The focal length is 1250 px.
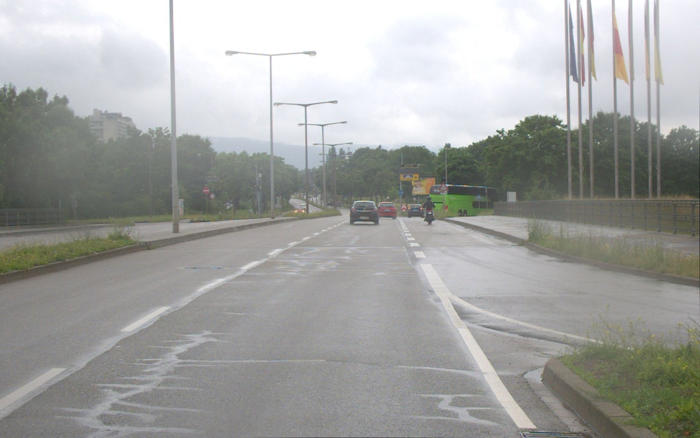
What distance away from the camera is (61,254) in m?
24.5

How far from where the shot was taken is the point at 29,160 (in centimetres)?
7961

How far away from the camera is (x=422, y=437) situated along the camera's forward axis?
7836 millimetres

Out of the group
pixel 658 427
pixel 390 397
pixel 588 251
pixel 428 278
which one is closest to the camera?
pixel 658 427

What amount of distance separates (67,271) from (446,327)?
10.9 m

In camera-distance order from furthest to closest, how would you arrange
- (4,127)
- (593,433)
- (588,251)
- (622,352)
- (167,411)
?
(4,127), (588,251), (622,352), (167,411), (593,433)

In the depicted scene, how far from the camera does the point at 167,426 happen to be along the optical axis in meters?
8.05

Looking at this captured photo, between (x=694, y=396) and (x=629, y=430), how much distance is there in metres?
1.38

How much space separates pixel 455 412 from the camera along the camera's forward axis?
347 inches

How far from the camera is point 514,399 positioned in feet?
30.6

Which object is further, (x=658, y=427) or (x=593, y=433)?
(x=593, y=433)

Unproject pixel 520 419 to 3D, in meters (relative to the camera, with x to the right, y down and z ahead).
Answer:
(1.18, 1.38, 8.47)

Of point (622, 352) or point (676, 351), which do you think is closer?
point (676, 351)

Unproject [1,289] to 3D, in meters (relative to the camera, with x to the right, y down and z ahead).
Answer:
(-5.17, 1.11, 18.65)

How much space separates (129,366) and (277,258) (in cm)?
1735

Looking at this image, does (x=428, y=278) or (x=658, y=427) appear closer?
(x=658, y=427)

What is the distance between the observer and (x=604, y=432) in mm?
7968

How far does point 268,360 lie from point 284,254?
18.6 metres

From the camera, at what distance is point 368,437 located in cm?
777

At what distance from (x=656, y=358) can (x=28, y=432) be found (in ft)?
15.4

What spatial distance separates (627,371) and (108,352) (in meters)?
4.71

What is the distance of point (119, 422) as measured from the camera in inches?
322

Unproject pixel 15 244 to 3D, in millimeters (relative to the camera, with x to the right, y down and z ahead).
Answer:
(-6804, 604, 25548)
